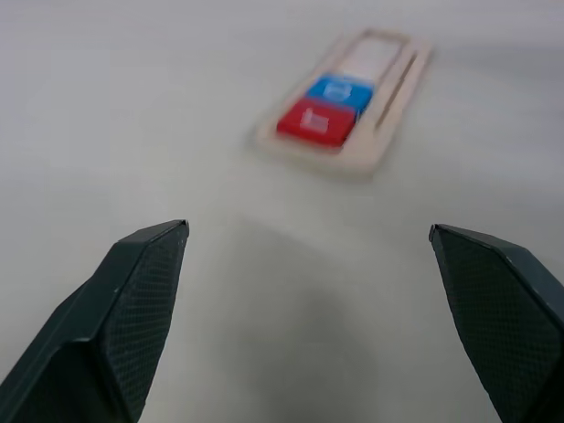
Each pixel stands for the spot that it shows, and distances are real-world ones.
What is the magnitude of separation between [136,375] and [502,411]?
0.07 metres

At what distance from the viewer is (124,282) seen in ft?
0.21

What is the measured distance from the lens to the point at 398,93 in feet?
0.74

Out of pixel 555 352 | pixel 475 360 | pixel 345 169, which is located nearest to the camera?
pixel 555 352

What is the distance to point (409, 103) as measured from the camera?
0.753ft

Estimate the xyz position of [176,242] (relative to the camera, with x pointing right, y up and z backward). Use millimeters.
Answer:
(-27, -8, -93)

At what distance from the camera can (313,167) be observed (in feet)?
0.62

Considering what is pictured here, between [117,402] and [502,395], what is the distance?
0.07 metres

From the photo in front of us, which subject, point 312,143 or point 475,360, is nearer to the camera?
point 475,360

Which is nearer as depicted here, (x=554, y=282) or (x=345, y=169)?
(x=554, y=282)

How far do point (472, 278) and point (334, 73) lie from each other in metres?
0.19

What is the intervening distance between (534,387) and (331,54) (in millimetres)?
250

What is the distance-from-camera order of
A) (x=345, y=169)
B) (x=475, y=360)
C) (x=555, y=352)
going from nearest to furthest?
(x=555, y=352)
(x=475, y=360)
(x=345, y=169)

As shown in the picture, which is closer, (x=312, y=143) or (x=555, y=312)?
(x=555, y=312)

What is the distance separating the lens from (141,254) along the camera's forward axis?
7.1 cm

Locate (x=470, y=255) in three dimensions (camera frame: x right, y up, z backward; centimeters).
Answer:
(4.3, -1.0, -8.2)

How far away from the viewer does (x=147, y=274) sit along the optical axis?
0.238 ft

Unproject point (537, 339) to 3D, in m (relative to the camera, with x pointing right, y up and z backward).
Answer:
(0.044, -0.022, -0.060)

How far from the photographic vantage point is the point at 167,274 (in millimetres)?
86

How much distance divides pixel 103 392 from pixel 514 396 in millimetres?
74

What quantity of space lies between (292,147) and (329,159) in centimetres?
2.2

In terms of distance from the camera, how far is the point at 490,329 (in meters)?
0.07

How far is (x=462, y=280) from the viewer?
0.09 meters
